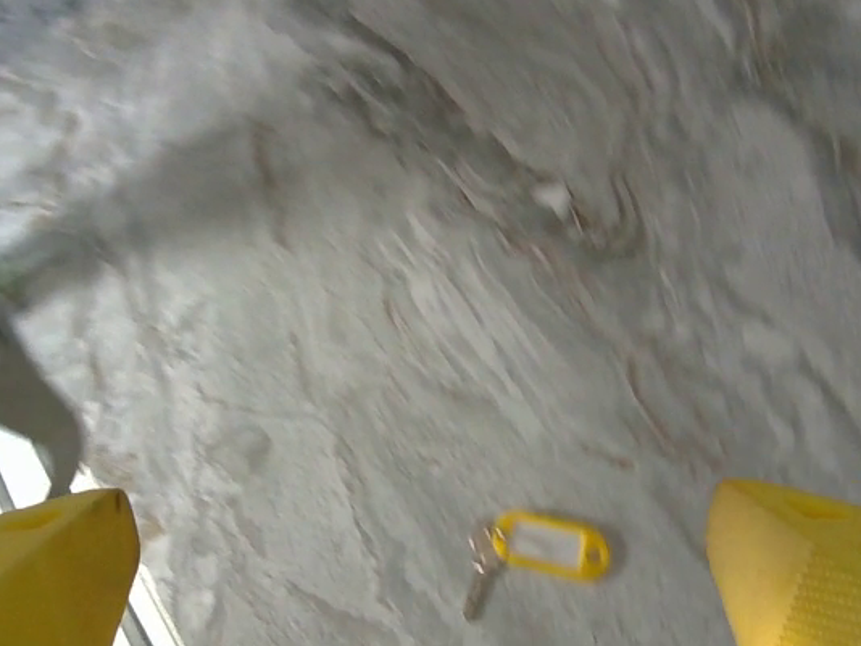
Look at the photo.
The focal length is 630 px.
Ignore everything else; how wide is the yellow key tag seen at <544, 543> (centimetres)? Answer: 2.2 centimetres
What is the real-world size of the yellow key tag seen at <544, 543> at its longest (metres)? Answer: 0.049 metres
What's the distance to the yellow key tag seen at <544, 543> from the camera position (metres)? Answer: 0.268 metres
